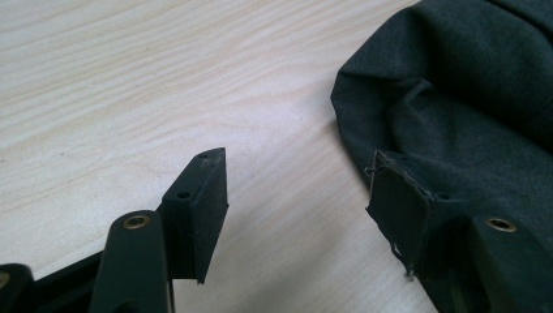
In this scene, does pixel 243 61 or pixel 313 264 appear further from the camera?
pixel 243 61

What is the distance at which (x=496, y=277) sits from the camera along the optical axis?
0.170 ft

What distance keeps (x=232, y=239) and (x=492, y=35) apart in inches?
5.85

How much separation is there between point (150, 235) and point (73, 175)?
8.7cm

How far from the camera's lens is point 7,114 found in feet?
0.442

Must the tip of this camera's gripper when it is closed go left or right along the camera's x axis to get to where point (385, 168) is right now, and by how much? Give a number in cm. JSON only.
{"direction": "right", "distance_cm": 3.0}

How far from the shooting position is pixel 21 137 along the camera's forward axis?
0.130m

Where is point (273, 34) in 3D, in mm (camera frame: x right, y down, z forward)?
(-2, -76, 176)

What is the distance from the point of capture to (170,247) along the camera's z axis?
0.234 feet

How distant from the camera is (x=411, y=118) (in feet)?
0.440

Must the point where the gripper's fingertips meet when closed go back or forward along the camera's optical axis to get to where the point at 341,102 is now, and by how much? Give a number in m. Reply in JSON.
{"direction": "forward", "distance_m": 0.038}

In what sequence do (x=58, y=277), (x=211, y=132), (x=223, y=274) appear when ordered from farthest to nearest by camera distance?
(x=211, y=132), (x=223, y=274), (x=58, y=277)

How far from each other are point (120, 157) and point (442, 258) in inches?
5.15

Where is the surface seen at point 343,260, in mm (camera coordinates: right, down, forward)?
(28, 43, 118)

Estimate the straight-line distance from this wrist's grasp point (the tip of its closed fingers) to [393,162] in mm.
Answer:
38

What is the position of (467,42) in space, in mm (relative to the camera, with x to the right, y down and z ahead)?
(88, -53, 129)

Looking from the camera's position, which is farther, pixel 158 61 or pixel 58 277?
pixel 158 61

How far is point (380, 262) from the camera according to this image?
11.8cm

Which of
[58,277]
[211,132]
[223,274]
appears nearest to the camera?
[58,277]

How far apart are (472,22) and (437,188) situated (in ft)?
0.333

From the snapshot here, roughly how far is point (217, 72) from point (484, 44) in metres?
0.132

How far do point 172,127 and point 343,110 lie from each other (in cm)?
8.6

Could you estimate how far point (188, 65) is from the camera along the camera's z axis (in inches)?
6.24

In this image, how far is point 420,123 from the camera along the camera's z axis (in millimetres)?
134

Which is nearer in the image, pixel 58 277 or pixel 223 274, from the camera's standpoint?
pixel 58 277

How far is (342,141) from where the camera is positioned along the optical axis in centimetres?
14.5

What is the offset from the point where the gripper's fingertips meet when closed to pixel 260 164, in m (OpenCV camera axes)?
(-0.012, 0.009, 0.027)
